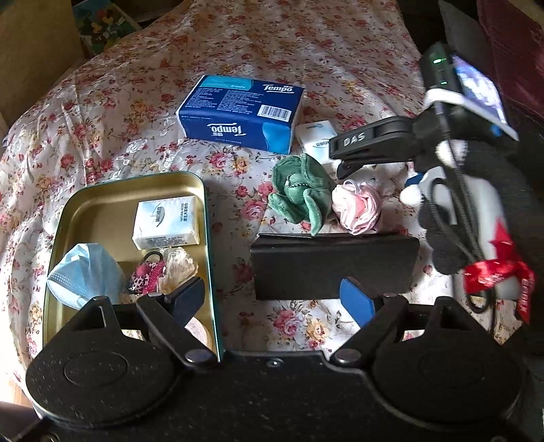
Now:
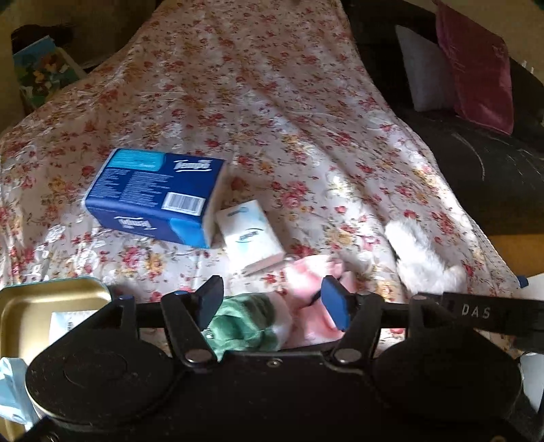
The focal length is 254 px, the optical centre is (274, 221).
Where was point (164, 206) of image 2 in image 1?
[258, 114]
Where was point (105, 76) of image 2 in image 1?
[169, 26]
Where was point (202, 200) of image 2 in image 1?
[290, 112]
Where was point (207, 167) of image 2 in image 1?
[291, 90]
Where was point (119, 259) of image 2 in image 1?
[206, 161]
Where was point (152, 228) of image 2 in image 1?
[242, 134]
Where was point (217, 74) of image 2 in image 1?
[276, 29]
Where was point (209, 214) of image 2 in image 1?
[294, 124]
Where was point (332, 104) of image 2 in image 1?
[382, 62]
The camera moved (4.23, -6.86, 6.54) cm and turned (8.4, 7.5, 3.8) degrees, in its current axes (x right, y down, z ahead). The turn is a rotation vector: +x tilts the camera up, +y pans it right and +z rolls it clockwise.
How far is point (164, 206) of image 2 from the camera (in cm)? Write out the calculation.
In image 1: (258, 114)
Lens distortion: too large to triangulate
Estimated depth ~ 23.0 cm
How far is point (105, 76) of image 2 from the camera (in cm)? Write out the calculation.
In image 1: (169, 26)
Lens distortion: too large to triangulate
Estimated depth ~ 46.1 cm
